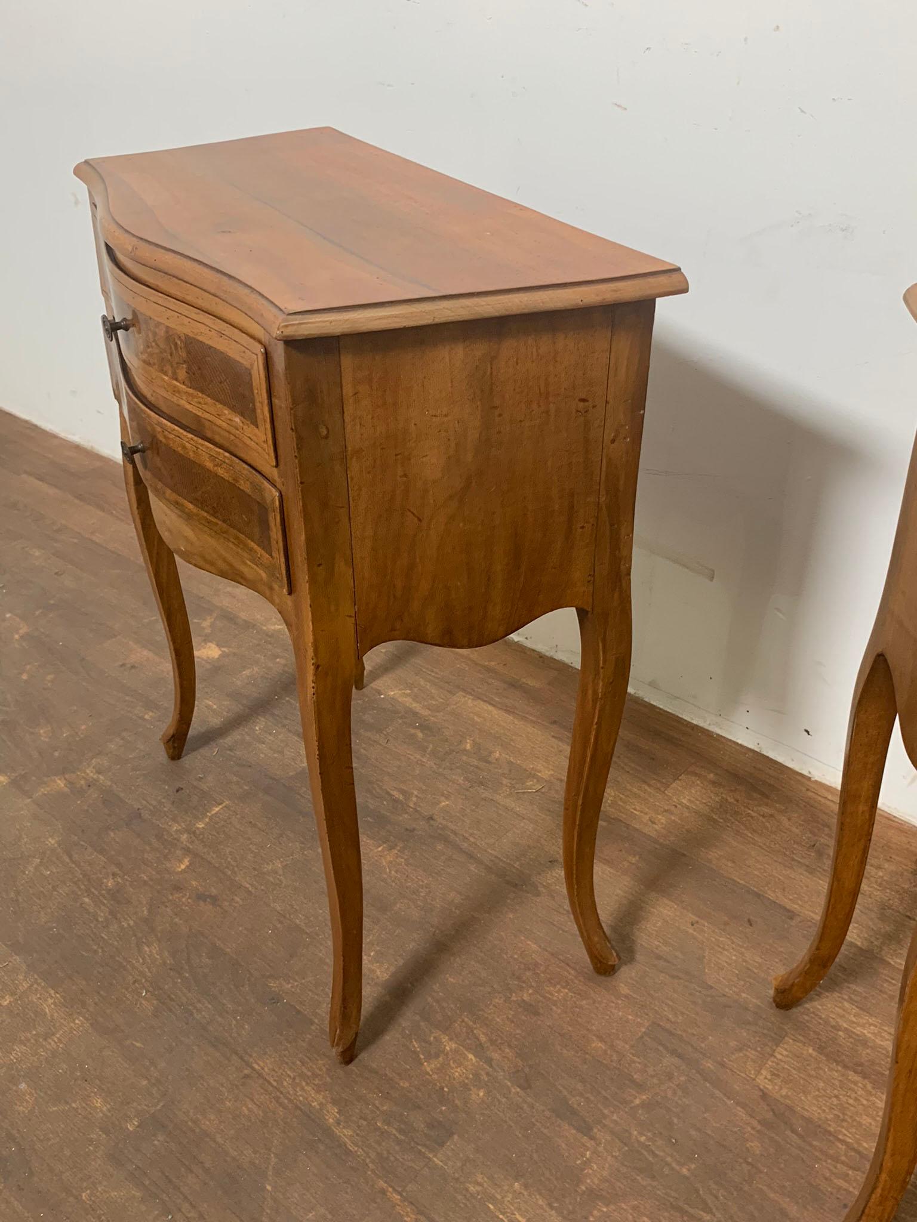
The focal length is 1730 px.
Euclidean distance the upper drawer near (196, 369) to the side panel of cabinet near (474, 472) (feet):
0.8
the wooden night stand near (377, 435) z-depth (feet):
4.7
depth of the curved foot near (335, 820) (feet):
5.2
